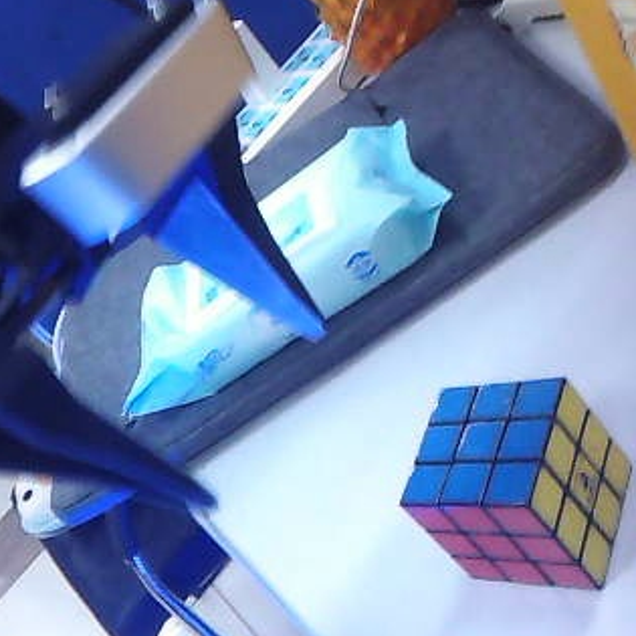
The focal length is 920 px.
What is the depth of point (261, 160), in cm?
76.1
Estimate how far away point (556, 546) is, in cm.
33.1
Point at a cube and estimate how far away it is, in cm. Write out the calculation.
Location: (517, 483)
Edges: (419, 456), (623, 500)
Apparent size = √((623 − 419)² + (500 − 456)²) = 209 px
Physical size ≈ 8.0 cm
Depth = focal length × physical size ÷ apparent size = 920 × 8.0 ÷ 209 = 35.2 cm
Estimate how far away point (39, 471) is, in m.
0.271
